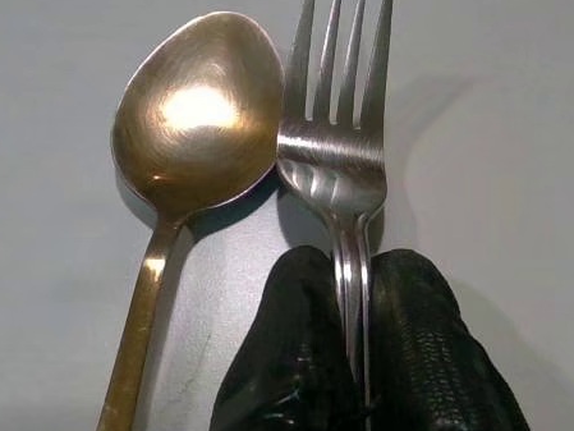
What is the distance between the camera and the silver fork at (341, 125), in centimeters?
11.6 centimeters

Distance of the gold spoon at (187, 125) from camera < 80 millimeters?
no

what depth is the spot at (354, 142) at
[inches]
4.5 inches

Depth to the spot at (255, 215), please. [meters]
0.121 meters

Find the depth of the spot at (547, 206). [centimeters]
12.3 centimeters

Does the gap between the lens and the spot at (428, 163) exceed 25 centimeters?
no

